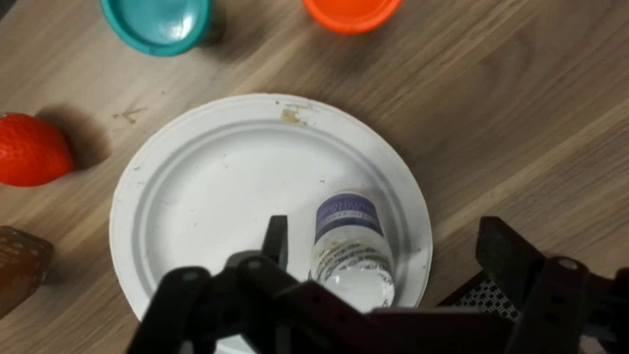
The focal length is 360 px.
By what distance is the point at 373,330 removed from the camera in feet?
0.257

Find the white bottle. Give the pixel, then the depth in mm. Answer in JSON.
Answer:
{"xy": [351, 252], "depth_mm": 177}

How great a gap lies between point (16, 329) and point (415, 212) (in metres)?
0.331

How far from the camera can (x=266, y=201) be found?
0.251m

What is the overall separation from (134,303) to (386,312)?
0.227 metres

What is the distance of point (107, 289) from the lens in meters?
0.280

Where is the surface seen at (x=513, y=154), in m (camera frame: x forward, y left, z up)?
(0.238, -0.130, 0.016)

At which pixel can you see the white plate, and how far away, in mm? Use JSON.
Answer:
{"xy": [221, 182], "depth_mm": 247}

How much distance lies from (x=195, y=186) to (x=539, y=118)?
0.753 ft

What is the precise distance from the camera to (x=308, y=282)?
0.321 feet

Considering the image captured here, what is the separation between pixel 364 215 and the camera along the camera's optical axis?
212 mm

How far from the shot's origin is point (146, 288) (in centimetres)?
25.7

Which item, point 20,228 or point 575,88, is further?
point 20,228

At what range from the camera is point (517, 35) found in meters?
0.215

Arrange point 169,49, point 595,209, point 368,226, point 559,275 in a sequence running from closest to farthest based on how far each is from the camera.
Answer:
1. point 559,275
2. point 169,49
3. point 368,226
4. point 595,209

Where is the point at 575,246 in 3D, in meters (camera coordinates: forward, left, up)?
(0.258, -0.186, -0.048)

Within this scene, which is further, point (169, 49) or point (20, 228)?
point (20, 228)

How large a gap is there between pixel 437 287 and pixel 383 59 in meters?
0.171

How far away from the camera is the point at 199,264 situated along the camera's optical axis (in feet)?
0.876
